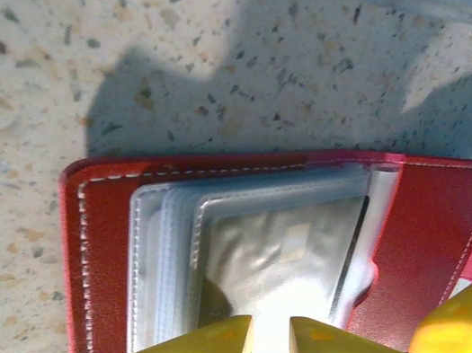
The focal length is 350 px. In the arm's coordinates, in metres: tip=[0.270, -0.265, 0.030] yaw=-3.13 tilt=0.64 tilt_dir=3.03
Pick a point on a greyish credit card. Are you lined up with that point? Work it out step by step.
Greyish credit card: at (275, 251)
Where the gripper would land if lowered straight down: (256, 317)
Offset right in the image ≈ 0.006 m
Offset up in the image ≈ 0.021 m
Image right, in the arm's axes = (cos(yaw), sin(yaw)) = (cos(-3.13), sin(-3.13)) = (-1.000, -0.012)
Image up, in the arm's axes = (-sin(yaw), cos(yaw)) = (0.012, -1.000)
Move = offset right × image right + offset up × image up = 0.006 × (-1.000, -0.012) + 0.021 × (0.012, -1.000) = (-0.006, -0.021) m
Goal = tip + move = (0.270, -0.265) + (-0.006, -0.021) = (0.264, -0.286) m
Distance to move = √((-0.006)² + (-0.021)²) = 0.022 m
Lined up (within 0.02 m)? 0.022 ≥ 0.02, so no
